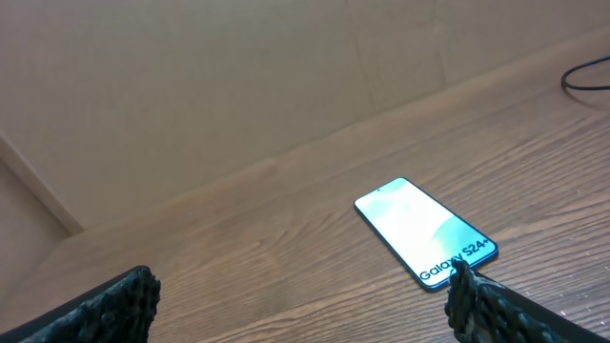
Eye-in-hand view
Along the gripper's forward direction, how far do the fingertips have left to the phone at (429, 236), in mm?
175mm

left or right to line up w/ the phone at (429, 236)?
Right

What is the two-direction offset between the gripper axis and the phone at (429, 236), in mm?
122mm right, then 119mm down

